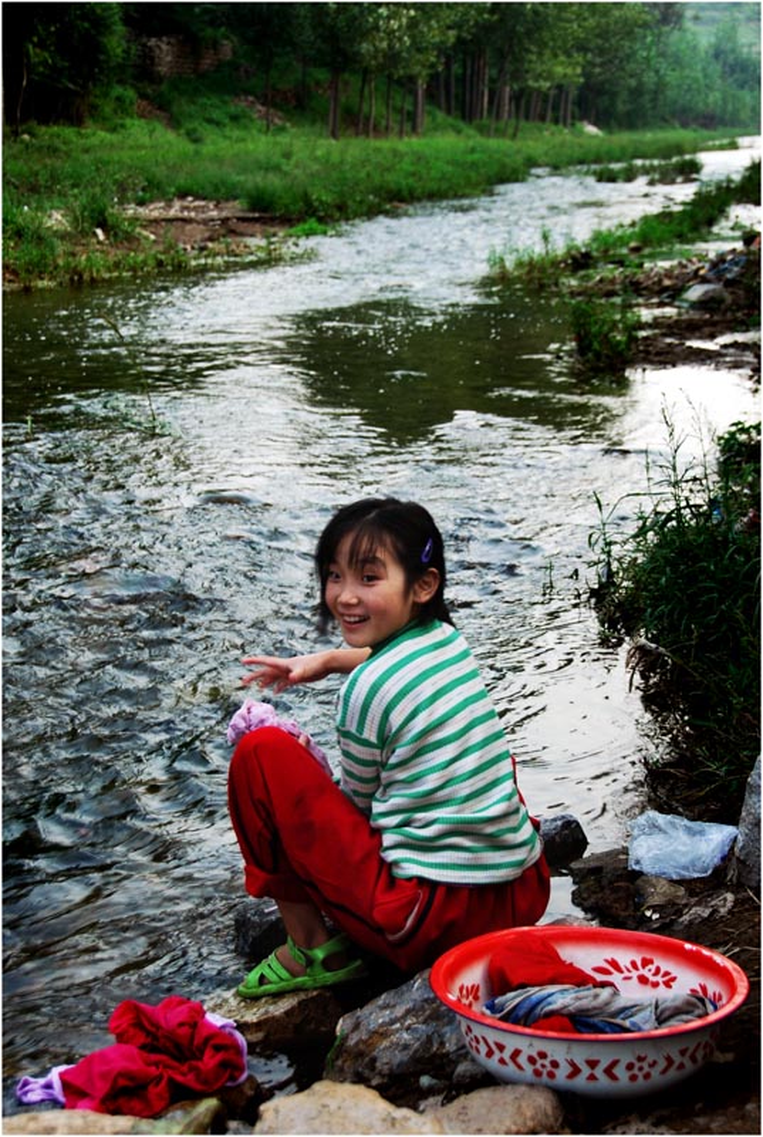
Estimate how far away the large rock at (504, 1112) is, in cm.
230.9
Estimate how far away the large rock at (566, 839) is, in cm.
363.5
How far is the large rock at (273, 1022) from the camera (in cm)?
287.5
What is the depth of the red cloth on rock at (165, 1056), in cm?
247.7
